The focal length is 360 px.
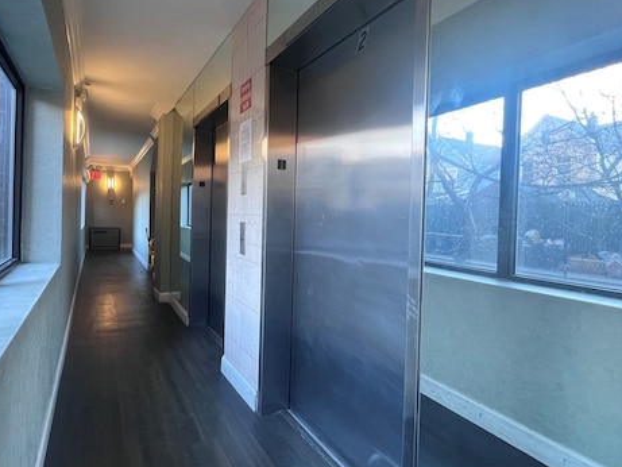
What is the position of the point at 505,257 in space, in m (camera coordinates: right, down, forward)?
(0.92, 0.11, 1.86)

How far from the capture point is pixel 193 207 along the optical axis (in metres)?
4.07

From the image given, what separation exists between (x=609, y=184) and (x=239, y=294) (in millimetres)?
2159

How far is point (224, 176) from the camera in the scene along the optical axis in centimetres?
355

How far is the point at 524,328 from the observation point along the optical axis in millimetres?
1926

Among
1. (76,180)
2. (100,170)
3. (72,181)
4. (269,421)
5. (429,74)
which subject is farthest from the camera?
(100,170)

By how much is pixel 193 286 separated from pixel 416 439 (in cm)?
326

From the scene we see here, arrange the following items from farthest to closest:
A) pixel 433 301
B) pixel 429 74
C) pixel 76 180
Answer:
1. pixel 76 180
2. pixel 433 301
3. pixel 429 74

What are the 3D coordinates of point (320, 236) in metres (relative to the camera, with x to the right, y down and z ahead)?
(0.04, 0.01, 2.14)

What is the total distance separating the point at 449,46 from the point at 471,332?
1.55 meters

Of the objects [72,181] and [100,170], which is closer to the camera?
[72,181]

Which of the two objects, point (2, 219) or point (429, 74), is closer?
point (429, 74)

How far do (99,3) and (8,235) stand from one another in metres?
1.79

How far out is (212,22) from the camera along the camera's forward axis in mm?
2720

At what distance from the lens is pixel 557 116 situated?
1.47 metres

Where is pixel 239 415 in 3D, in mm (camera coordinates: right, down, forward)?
(-490, 1192, 2369)

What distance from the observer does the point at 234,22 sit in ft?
8.97

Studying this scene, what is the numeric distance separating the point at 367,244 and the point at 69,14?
2.67 meters

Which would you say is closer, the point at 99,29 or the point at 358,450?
the point at 358,450

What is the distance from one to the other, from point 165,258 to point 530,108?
15.1ft

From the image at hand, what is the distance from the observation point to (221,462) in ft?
6.29

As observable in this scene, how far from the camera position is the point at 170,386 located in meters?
2.66

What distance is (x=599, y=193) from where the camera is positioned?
1.37 metres
